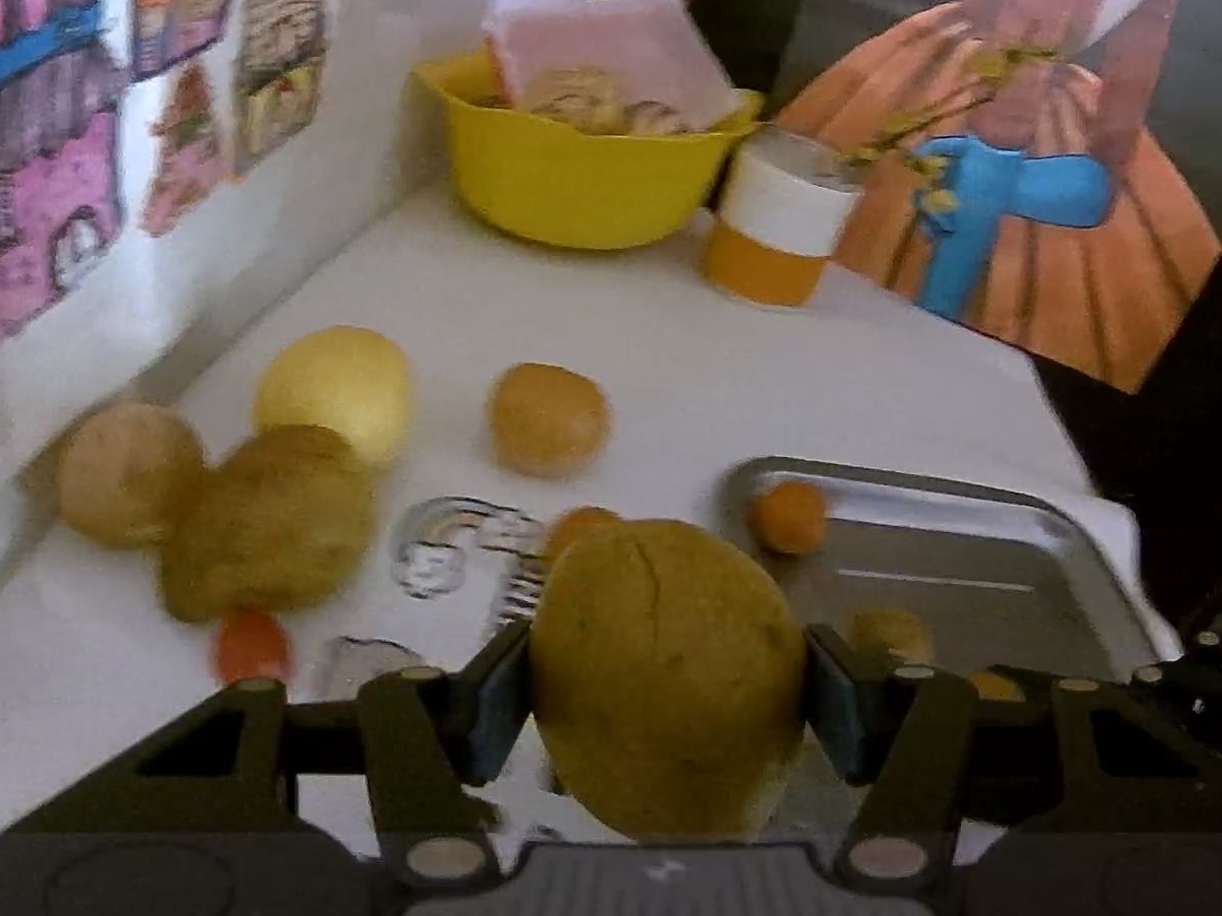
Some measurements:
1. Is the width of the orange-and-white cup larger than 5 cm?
Yes.
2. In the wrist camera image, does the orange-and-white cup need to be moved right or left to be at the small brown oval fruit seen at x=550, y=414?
Left.
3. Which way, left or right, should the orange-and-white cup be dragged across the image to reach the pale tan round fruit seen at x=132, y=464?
Left.
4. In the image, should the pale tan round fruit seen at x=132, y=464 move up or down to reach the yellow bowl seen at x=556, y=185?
Up.
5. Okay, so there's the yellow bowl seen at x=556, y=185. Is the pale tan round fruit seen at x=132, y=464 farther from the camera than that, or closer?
Closer.
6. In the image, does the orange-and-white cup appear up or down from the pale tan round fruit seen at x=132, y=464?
Up.
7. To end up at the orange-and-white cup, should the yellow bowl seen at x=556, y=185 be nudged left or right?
Right.
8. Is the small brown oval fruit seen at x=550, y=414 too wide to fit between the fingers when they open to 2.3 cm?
Yes.
